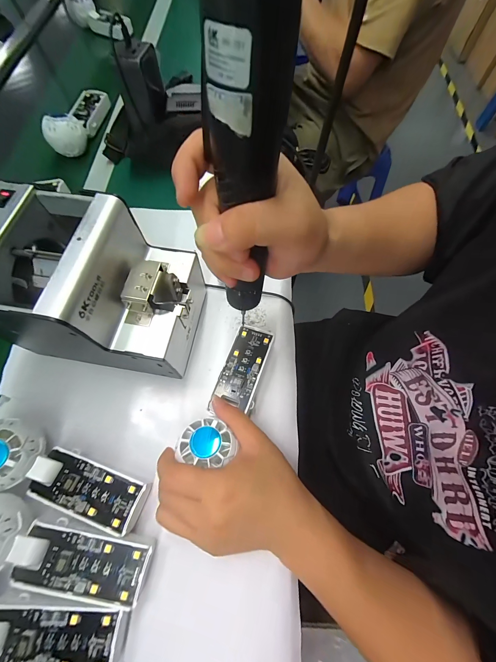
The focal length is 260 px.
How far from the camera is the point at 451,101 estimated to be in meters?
1.69

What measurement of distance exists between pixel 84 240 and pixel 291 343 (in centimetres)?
24.0

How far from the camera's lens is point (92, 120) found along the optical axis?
0.51 metres

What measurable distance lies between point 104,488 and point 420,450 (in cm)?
32.0

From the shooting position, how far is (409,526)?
0.852 ft

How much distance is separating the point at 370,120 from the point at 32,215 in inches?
34.82

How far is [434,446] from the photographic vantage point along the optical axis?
257 millimetres

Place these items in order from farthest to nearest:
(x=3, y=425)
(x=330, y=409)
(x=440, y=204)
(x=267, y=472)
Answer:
(x=330, y=409)
(x=440, y=204)
(x=3, y=425)
(x=267, y=472)

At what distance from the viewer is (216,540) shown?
0.21m

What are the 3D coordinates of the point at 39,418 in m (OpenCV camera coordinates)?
(-0.234, 0.098, 0.298)

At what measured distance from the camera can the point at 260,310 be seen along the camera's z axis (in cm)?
34.9

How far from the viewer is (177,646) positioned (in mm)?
234

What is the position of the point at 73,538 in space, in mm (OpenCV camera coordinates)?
(-152, 180, 231)

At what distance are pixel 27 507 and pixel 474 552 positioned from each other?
1.257 feet

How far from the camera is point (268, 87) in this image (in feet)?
0.41

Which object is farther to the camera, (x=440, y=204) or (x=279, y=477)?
(x=440, y=204)

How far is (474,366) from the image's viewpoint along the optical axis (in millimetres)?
222

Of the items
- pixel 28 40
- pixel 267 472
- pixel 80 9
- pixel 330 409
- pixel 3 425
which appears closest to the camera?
pixel 267 472

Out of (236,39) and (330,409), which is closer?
(236,39)

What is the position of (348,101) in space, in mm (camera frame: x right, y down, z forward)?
(263, -600, 694)

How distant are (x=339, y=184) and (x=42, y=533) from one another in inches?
40.19

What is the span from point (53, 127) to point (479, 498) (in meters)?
0.73

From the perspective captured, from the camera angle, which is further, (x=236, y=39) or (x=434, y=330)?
(x=434, y=330)
